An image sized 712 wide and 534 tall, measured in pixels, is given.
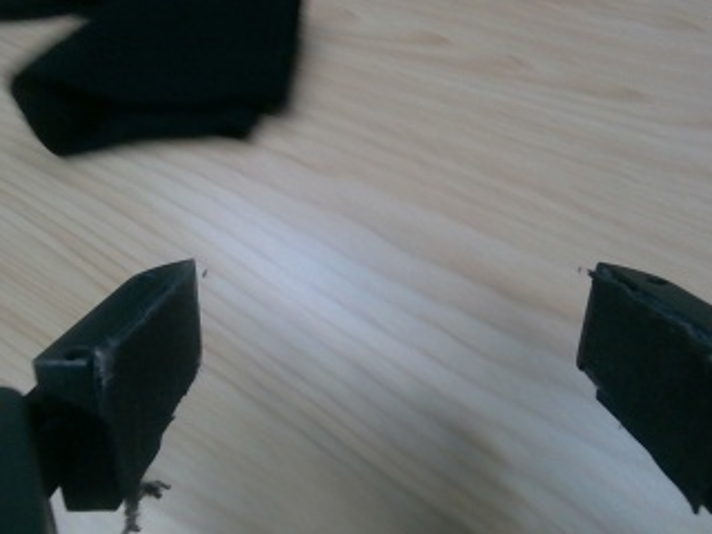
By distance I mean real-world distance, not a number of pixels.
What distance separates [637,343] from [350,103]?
0.513ft

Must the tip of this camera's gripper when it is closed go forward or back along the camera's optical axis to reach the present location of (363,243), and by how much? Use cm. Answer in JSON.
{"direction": "forward", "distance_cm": 5.2}

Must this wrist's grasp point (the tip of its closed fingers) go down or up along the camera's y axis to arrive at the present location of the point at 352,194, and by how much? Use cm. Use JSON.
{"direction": "up", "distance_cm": 3.3}

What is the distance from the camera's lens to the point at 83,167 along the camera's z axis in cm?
19.0

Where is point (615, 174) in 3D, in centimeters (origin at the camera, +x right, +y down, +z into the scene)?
(9.4, -3.3, 17.7)

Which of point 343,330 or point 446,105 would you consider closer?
point 343,330

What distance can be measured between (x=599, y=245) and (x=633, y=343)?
0.089 metres

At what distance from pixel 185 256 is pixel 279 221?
0.034m

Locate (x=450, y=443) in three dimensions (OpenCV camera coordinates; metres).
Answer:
(0.025, 0.047, 0.128)

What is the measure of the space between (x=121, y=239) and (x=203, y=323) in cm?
4.9

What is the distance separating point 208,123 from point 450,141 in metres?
0.099

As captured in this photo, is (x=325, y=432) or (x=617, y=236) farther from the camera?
(x=617, y=236)

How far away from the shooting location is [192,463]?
0.416 ft

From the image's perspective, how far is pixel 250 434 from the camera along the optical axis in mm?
131

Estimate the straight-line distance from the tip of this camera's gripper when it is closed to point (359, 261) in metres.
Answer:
0.049

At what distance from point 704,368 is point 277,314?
0.111m

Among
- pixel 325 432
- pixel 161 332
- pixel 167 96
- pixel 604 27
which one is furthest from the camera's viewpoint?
pixel 604 27

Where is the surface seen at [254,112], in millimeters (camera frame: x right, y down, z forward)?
(-43, -65, 202)

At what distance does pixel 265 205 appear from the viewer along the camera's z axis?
0.574ft

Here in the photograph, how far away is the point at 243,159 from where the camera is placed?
0.619 feet

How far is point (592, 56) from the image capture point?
215 mm

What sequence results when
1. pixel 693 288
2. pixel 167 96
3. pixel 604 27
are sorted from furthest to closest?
1. pixel 604 27
2. pixel 167 96
3. pixel 693 288

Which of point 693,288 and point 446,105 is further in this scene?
point 446,105

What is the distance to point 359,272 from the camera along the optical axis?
0.158 meters

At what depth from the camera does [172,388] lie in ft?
0.271

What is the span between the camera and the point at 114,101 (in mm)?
199

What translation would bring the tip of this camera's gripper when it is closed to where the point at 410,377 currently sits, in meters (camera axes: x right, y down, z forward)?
(0.010, 0.025, 0.026)
